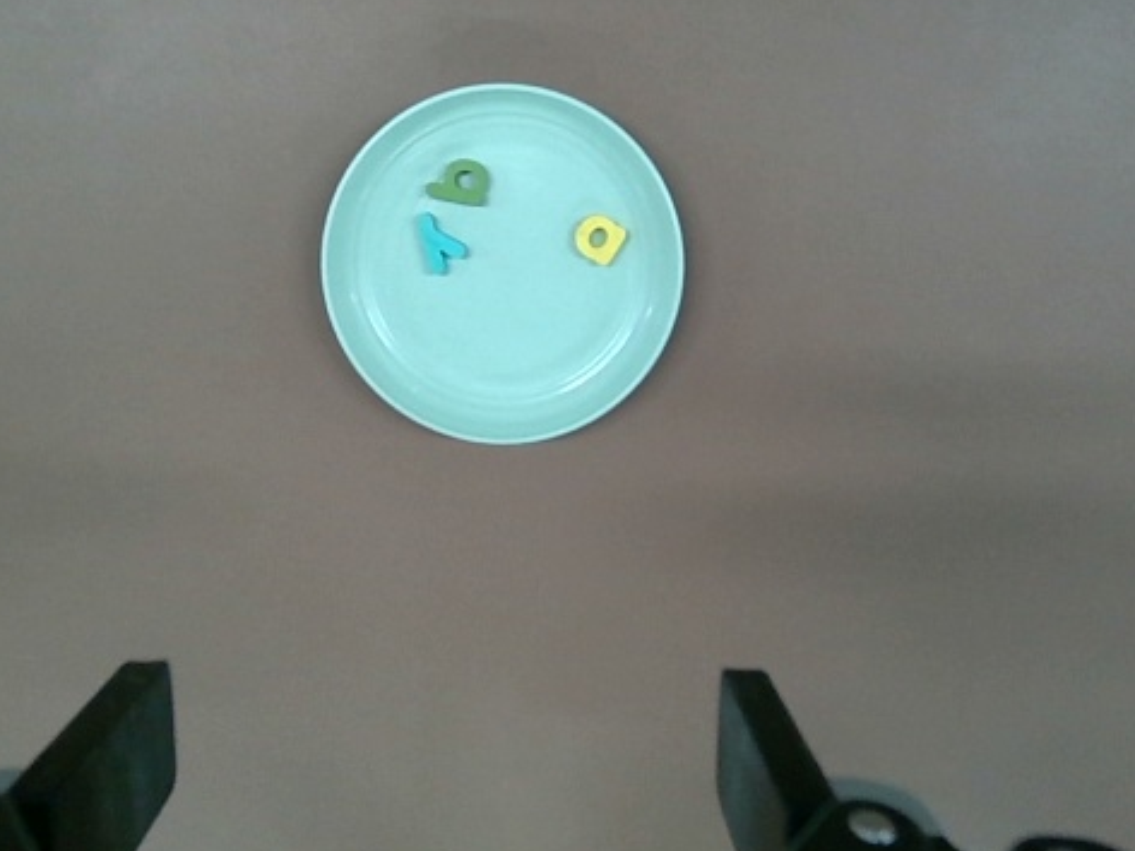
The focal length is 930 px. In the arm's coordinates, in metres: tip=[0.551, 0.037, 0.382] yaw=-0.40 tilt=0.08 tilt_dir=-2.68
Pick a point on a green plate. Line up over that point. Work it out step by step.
Green plate: pixel (510, 349)
Where the gripper would land: (524, 337)
Gap right in the image ≈ -0.008 m
Gap up in the image ≈ -0.007 m
Image right, in the arm's axes = (cos(yaw), sin(yaw)) = (cos(-0.40), sin(-0.40)) = (0.921, -0.389)
Image up, in the arm's axes = (-sin(yaw), cos(yaw)) = (0.389, 0.921)
Move = gap right * image right + gap up * image up = -0.008 * (0.921, -0.389) + (-0.007) * (0.389, 0.921) = (-0.010, -0.003) m
Target = tip + move = (0.551, 0.037) + (-0.010, -0.003) = (0.541, 0.034) m
Length of the move = sqrt((-0.010)^2 + (-0.003)^2) = 0.010 m
Lined up to begin with (within 0.02 m)? 0.010 < 0.02, so yes
